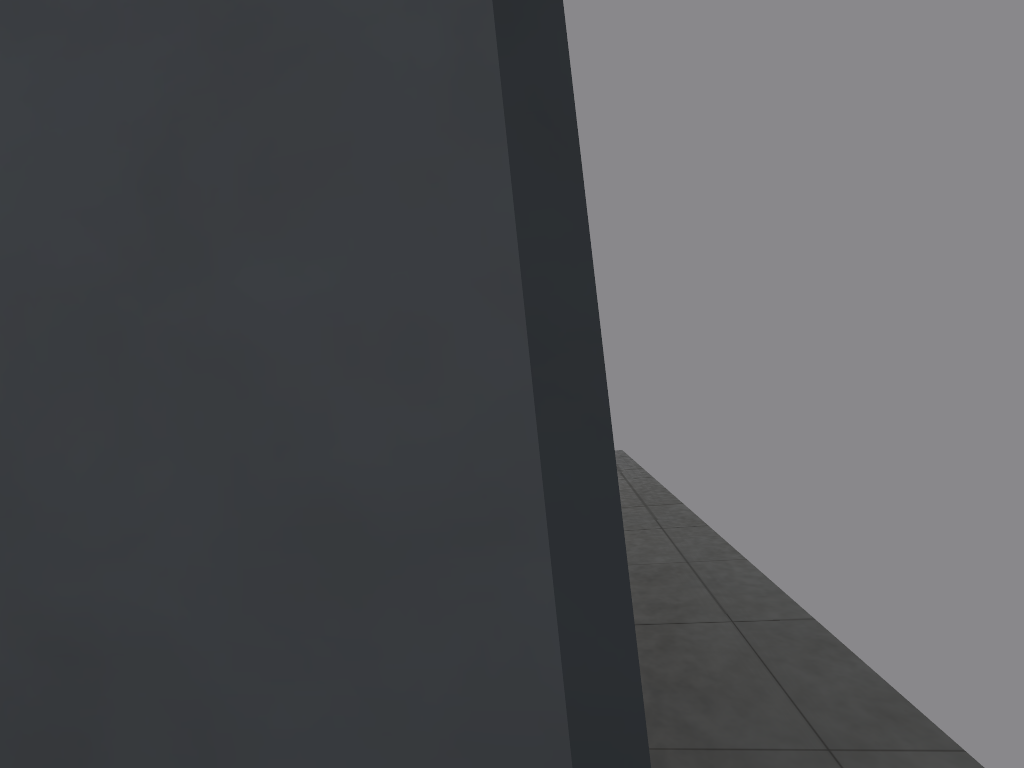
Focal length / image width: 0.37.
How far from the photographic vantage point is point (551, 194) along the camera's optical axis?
0.458 metres

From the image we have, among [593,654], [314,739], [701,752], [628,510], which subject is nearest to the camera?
[593,654]

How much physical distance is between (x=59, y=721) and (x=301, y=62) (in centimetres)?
87.3

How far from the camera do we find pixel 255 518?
48.9 centimetres

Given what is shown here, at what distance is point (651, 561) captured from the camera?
2265 millimetres

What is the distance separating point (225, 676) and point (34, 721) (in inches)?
10.89

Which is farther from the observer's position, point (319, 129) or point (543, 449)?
point (319, 129)

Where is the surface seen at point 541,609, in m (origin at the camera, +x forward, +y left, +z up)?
(0.440, -0.032, -0.242)

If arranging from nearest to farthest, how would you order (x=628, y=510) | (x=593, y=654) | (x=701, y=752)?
1. (x=593, y=654)
2. (x=701, y=752)
3. (x=628, y=510)

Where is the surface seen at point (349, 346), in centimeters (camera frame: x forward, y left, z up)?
(48.3, 19.1, 4.4)

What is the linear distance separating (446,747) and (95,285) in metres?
0.709

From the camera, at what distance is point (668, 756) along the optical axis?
104.4 cm

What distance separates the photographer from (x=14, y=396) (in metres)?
0.543

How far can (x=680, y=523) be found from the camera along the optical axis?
286.2 cm

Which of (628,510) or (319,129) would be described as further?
(628,510)

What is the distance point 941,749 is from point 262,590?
1.554m

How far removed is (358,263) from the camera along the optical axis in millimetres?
486

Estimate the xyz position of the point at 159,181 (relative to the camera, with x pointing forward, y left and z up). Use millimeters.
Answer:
(528, 452, 260)

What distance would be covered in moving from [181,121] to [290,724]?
2.458 feet

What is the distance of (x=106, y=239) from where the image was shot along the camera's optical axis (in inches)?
21.04

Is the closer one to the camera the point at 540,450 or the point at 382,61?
the point at 540,450

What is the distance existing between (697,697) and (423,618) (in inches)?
48.12

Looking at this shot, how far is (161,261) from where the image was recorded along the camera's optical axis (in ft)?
1.713
